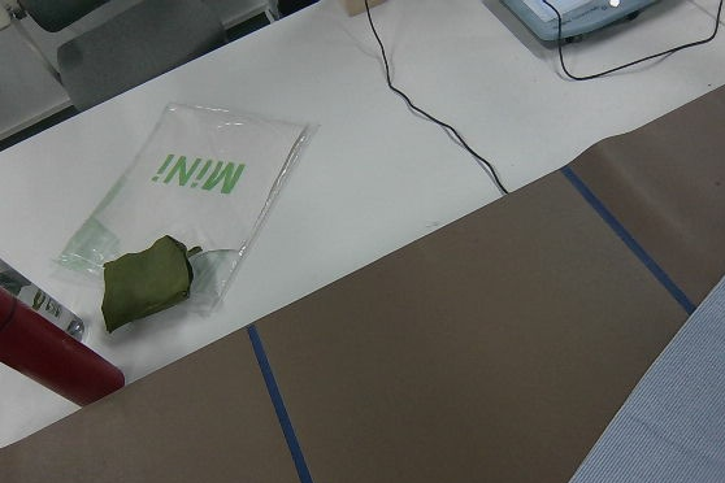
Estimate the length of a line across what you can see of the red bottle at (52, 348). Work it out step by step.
Actual size ≈ 6.5 cm
Opposite edges: (32, 379), (65, 330)
Size in pixels = sqrt((65 - 32)^2 + (379 - 330)^2) = 59 px
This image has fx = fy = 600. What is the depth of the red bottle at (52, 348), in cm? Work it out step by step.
Distance = focal length * actual size / size in pixels = 600 * 6.5 / 59 = 66.1 cm
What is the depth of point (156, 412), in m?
0.64
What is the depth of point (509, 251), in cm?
65.9
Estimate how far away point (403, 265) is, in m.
0.68
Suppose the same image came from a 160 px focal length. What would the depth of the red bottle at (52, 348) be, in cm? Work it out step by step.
Distance = focal length * actual size / size in pixels = 160 * 6.5 / 59 = 17.6 cm
